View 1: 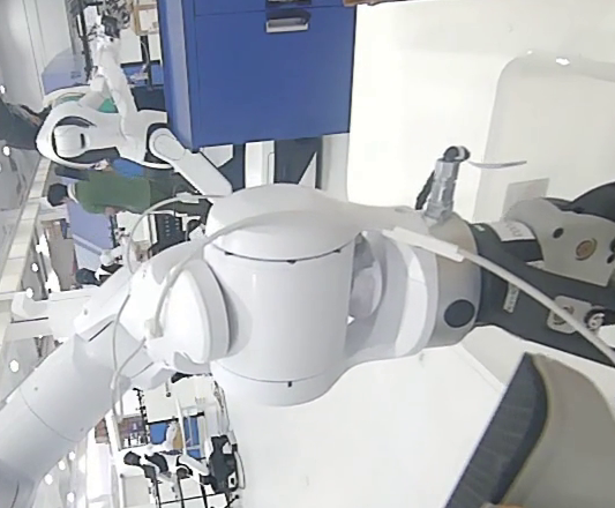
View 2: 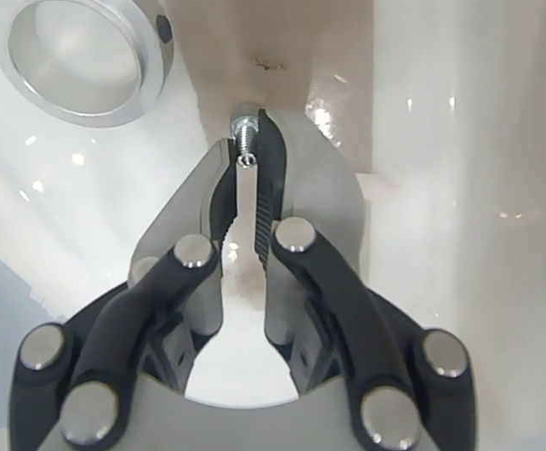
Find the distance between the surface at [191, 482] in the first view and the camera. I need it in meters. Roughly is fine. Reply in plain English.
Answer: Close to 3.8 m.
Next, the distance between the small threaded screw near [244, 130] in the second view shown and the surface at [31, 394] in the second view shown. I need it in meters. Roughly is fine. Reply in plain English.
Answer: Somewhere around 0.1 m.
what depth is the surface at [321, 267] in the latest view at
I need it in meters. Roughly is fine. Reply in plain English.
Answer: Estimated at 0.1 m.
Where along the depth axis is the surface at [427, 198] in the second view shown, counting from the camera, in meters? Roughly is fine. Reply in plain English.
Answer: Roughly 0.2 m.
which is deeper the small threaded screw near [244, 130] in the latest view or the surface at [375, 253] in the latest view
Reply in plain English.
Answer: It's the surface at [375, 253] in the latest view.
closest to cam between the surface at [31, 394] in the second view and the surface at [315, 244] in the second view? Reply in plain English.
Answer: The surface at [31, 394] in the second view is closer to the camera.
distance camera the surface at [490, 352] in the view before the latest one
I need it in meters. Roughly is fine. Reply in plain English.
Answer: The camera is 0.4 m from the surface at [490, 352] in the view before the latest one.
